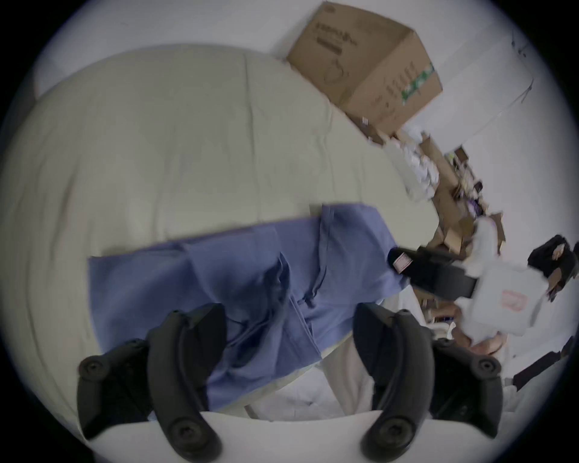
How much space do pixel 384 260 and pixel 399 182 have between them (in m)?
0.465

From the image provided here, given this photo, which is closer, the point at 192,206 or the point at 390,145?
the point at 192,206

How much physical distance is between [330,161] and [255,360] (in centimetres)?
35.3

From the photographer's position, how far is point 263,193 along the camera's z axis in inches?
8.74

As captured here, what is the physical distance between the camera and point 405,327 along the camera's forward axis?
60 mm

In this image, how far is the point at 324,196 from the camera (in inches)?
10.98

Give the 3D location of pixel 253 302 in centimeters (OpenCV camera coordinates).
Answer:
(-3.5, 6.8, 15.5)

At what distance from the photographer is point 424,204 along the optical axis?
24.45 inches

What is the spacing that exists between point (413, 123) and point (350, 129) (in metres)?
2.104

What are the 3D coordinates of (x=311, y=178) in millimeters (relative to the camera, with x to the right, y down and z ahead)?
(38, -92, 280)

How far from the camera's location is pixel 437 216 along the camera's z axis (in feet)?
2.289

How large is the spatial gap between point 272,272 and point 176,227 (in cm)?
11.2

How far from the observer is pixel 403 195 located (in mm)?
501

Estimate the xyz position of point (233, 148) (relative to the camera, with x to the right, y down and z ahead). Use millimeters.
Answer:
(-83, -124, 226)

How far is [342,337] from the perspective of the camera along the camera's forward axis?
192 mm

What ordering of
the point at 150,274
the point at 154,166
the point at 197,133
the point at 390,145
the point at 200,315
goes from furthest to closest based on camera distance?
the point at 390,145
the point at 197,133
the point at 154,166
the point at 150,274
the point at 200,315

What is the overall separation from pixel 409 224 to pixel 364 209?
0.949 ft

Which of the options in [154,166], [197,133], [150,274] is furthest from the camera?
[197,133]

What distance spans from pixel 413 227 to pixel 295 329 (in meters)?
0.492

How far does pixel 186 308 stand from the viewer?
125 millimetres

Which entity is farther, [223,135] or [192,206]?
[223,135]

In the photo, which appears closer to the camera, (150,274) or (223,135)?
(150,274)

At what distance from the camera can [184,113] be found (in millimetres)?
208
